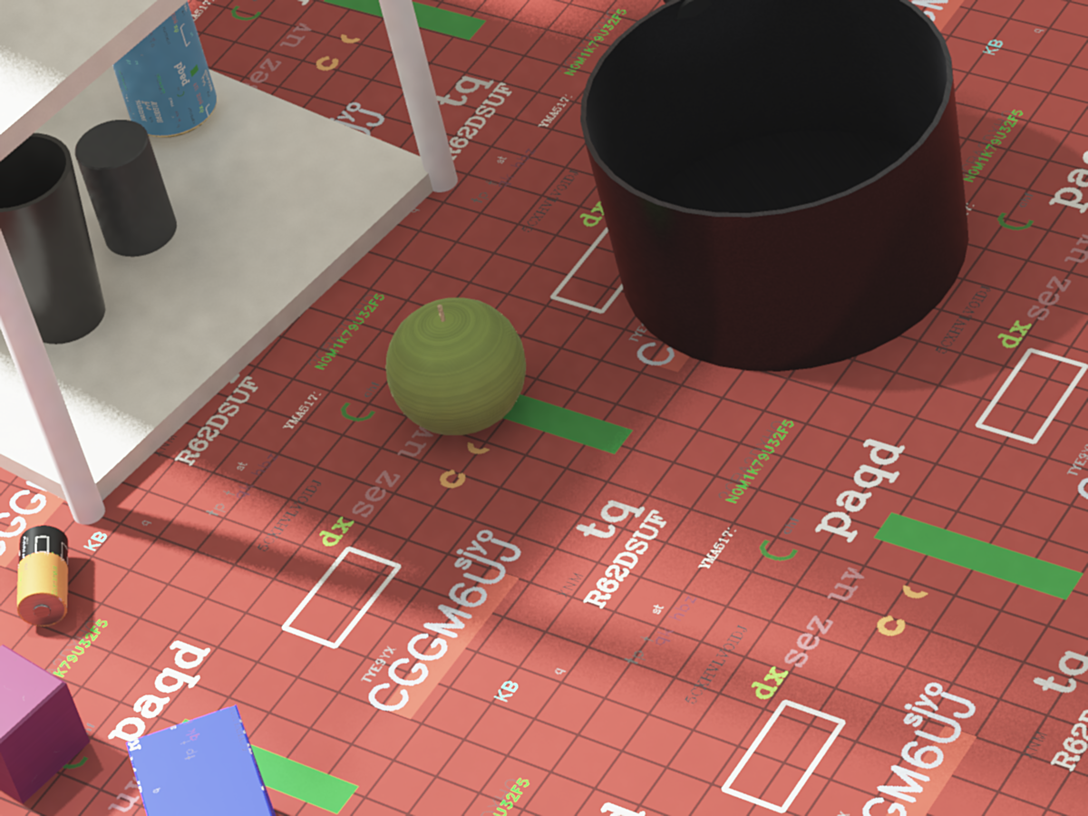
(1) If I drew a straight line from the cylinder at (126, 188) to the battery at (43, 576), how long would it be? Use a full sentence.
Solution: The real-world distance between the cylinder at (126, 188) and the battery at (43, 576) is approximately 0.9 feet.
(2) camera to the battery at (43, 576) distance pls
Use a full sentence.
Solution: The camera is separated from the battery at (43, 576) by 6.5 feet.
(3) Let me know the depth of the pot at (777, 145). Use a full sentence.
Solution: Looking through the camera, the pot at (777, 145) is about 7.0 feet away.
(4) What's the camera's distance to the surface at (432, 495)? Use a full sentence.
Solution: The surface at (432, 495) appears at a camera distance of 6.6 feet.
